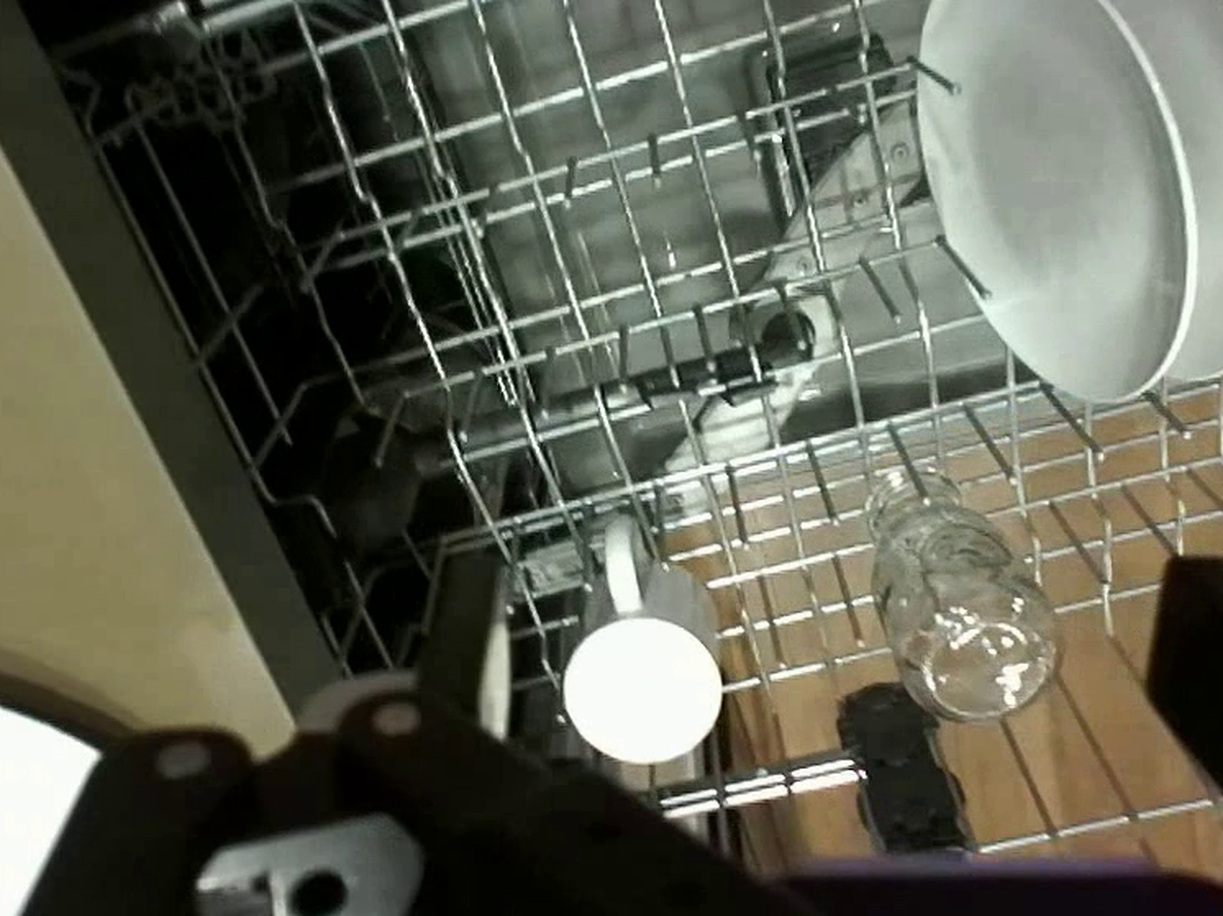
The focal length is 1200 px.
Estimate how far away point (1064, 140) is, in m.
0.494
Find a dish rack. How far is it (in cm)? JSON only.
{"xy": [469, 133], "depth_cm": 57.6}
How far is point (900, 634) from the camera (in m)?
0.566
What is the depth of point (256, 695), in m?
0.347
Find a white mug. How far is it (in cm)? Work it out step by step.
Pixel: (645, 674)
Edge pixels: (584, 627), (716, 665)
Size in pixels = √((716 − 584)² + (665 − 627)²) = 137 px
Actual size ≈ 7.1 cm
Depth = focal length × actual size ÷ size in pixels = 1200 × 7.1 ÷ 137 = 62.2 cm
